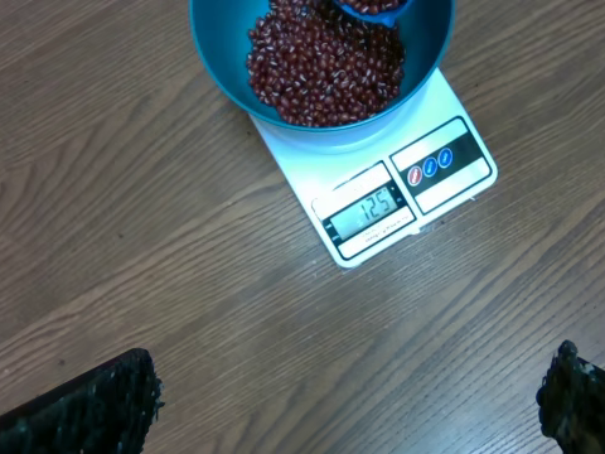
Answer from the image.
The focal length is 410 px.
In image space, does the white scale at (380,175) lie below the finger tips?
no
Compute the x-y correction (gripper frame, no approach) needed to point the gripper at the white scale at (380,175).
18 millimetres to the right, 36 millimetres down
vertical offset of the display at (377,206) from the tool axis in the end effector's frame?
58 millimetres down
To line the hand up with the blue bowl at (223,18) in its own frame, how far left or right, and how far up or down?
95 millimetres to the left, 79 millimetres up
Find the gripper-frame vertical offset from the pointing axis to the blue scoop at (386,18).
78 millimetres up
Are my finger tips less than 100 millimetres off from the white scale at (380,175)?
no
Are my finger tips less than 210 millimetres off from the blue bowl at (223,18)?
no
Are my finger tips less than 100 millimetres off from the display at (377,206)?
no
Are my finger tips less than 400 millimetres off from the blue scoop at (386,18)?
yes
